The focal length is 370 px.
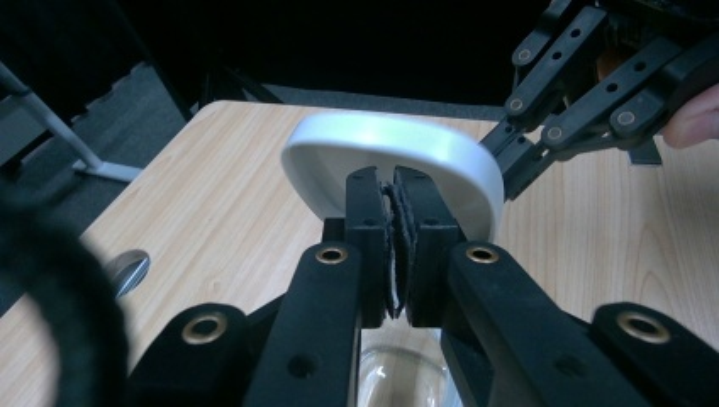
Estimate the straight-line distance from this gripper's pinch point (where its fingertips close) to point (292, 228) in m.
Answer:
0.223

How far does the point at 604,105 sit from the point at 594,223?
0.565ft

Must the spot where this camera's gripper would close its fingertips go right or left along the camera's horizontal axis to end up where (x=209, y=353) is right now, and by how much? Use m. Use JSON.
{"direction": "left", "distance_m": 0.032}

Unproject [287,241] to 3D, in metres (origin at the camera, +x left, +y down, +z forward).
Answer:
(0.062, 0.032, 0.314)

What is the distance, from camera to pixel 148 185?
39.9 cm

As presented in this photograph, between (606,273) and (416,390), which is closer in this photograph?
(416,390)

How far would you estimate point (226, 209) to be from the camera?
0.352 meters

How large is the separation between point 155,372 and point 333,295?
28 mm

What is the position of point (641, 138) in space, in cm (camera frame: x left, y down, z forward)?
(-10.0, -2.3, 12.9)

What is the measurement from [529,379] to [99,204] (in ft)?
5.535

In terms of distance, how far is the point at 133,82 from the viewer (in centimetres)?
196.3

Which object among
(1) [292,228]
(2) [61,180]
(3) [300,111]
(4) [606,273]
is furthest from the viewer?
(2) [61,180]

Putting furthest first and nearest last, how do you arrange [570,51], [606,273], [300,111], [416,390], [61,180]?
[61,180] → [300,111] → [606,273] → [416,390] → [570,51]

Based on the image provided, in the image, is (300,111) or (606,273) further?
(300,111)

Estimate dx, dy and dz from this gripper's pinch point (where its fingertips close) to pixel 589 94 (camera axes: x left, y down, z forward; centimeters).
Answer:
(-7.5, -4.2, 2.3)

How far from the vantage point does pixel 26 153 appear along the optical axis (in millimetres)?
1678

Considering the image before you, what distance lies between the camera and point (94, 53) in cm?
177.3

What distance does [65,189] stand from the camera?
1497 millimetres

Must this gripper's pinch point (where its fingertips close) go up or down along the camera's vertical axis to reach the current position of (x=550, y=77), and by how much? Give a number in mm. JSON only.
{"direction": "up", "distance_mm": 52}

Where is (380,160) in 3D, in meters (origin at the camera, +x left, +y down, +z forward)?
(-0.006, -0.013, 0.111)

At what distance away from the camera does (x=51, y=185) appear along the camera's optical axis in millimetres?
1532

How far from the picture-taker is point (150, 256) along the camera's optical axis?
33.3 cm

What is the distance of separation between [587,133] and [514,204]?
0.166 metres

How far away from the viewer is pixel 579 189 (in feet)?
0.959

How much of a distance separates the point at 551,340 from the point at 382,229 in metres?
0.040

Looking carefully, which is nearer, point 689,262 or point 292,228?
point 689,262

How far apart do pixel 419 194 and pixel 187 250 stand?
0.968 feet
